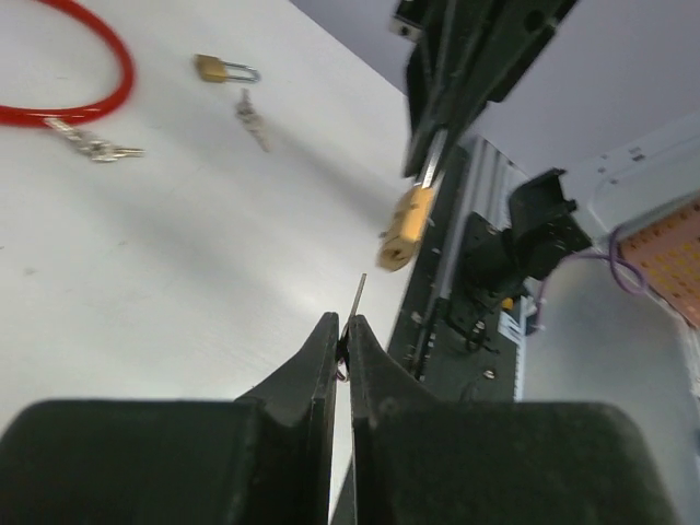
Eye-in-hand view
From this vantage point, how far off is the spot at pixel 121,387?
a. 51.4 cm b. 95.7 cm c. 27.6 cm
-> c. 27.6 cm
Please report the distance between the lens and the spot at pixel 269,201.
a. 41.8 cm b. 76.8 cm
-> a. 41.8 cm
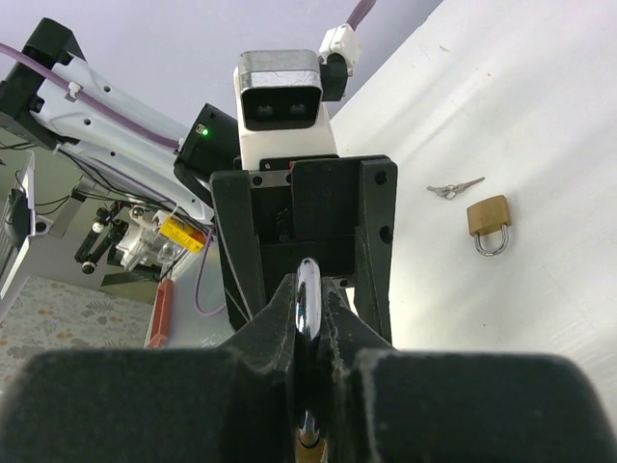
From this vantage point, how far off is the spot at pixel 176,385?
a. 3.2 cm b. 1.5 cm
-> a. 3.2 cm
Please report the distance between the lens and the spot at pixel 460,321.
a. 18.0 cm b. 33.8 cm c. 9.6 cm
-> b. 33.8 cm
